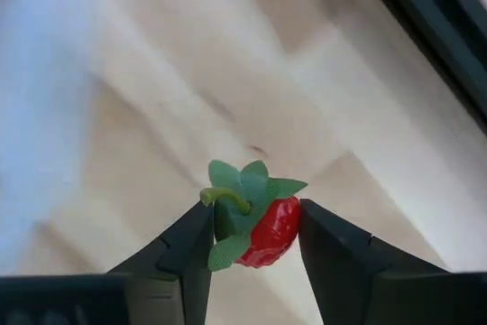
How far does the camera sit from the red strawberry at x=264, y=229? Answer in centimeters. 9.7 cm
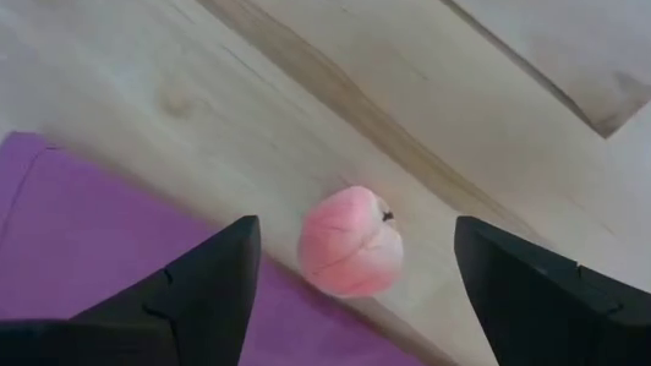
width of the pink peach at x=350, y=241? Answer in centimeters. 3.3 cm
